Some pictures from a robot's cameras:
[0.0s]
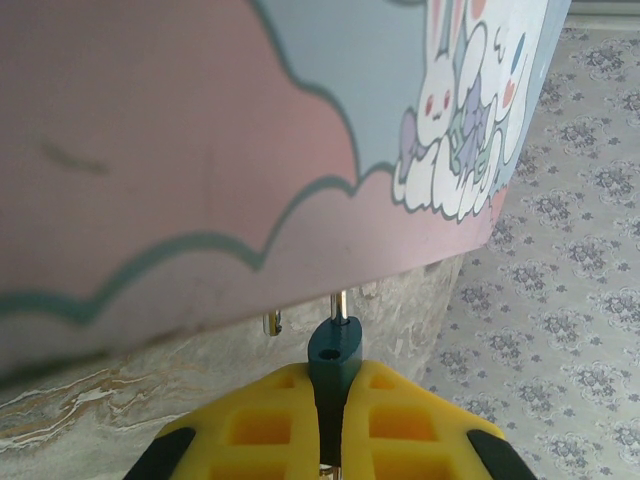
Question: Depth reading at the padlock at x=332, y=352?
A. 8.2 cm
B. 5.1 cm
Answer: A

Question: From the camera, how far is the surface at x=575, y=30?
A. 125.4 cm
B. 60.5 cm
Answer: B

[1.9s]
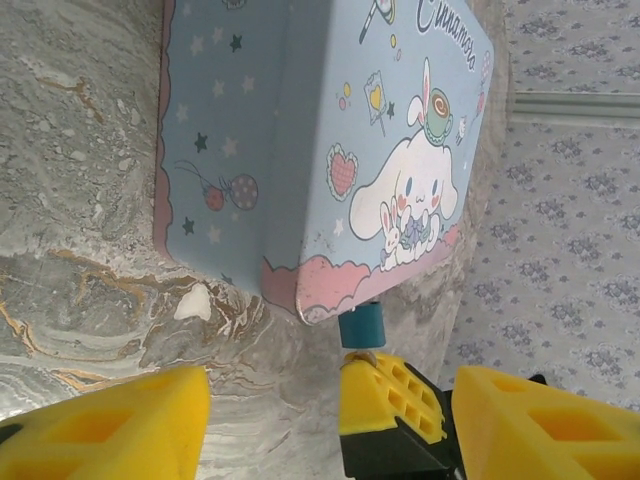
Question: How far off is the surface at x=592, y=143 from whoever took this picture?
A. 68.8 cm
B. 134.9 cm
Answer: A

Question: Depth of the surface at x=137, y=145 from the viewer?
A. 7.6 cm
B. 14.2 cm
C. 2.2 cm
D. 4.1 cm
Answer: B

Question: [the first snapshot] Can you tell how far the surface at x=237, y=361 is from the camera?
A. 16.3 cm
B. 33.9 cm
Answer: A

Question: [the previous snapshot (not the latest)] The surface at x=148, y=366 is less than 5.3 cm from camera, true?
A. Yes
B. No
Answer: B

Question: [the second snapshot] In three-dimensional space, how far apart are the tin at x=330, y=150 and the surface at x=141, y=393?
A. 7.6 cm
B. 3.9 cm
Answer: A

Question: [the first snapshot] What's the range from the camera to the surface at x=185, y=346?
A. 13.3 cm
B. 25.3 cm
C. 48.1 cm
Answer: A

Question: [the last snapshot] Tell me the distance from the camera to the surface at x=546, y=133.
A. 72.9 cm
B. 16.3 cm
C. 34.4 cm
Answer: A

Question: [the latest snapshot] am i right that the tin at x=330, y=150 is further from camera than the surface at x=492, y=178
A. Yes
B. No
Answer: B

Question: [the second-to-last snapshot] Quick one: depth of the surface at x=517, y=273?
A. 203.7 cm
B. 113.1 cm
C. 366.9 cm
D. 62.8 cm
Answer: D

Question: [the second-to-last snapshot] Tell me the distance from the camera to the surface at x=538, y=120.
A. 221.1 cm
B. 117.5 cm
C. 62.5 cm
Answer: C

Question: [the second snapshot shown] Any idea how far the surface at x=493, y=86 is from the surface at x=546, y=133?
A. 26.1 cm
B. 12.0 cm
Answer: A

